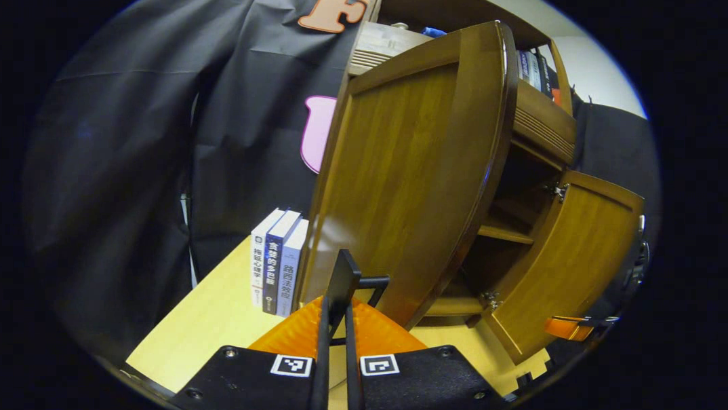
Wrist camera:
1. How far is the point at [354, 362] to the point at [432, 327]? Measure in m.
0.626
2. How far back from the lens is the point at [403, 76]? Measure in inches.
6.8
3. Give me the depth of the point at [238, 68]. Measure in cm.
43.3
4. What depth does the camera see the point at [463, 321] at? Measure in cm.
57.5
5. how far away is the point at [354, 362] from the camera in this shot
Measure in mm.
64
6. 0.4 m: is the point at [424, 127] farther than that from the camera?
no
